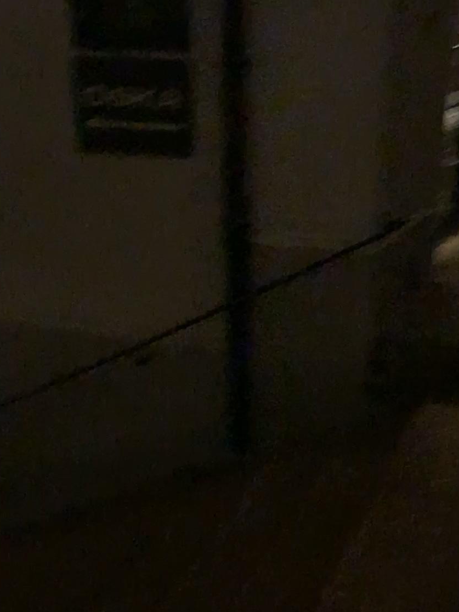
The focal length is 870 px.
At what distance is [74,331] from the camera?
173 inches

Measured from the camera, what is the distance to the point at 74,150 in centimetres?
403

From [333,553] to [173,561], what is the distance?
83cm

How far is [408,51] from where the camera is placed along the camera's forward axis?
3664mm

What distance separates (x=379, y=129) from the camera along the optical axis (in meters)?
3.62

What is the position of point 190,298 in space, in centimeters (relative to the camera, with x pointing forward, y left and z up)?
(407, 18, 4)

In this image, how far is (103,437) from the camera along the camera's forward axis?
454cm

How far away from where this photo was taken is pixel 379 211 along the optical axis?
3756 millimetres

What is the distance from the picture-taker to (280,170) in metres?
3.70

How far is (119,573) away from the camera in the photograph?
11.4 ft

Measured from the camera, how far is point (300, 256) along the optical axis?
3787 millimetres

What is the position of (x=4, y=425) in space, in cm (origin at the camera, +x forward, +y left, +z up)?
(475, 122, -65)

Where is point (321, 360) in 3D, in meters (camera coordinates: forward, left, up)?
(3.88, -0.41, -0.24)

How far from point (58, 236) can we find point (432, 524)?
7.77ft

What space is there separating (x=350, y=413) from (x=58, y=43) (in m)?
2.08
